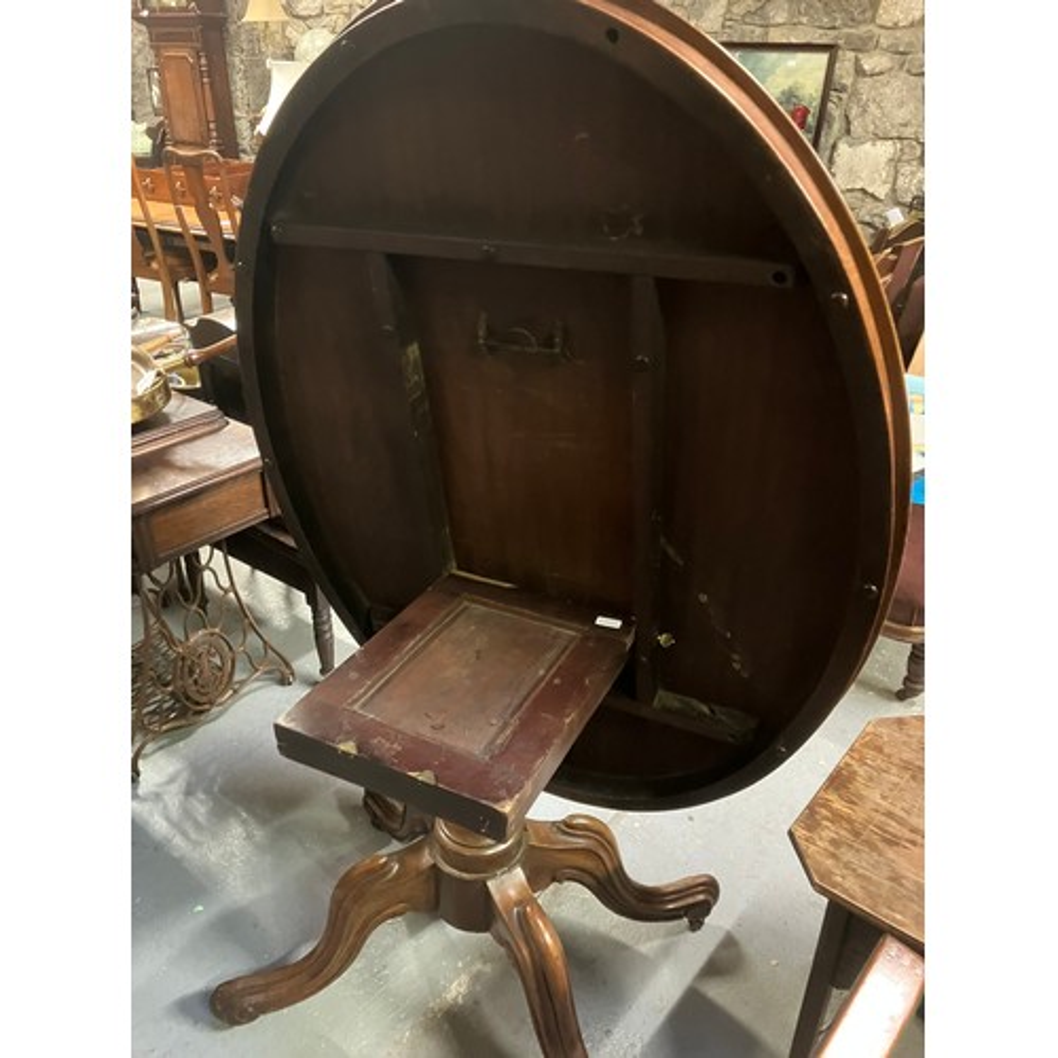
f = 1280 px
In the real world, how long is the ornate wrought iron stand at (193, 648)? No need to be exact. Approx. 58 centimeters
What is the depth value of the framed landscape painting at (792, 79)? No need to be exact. Approx. 445 centimeters
